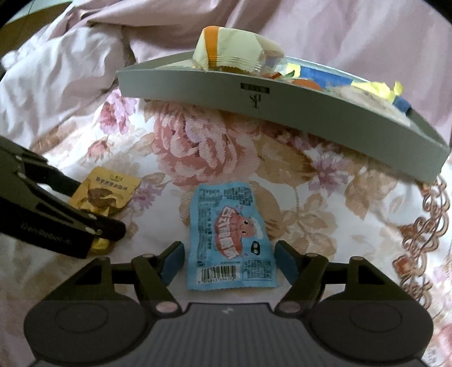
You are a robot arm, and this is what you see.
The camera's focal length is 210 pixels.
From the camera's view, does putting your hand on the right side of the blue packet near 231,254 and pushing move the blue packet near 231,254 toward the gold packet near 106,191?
yes
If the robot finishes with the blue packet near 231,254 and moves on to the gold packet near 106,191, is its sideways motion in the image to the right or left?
left
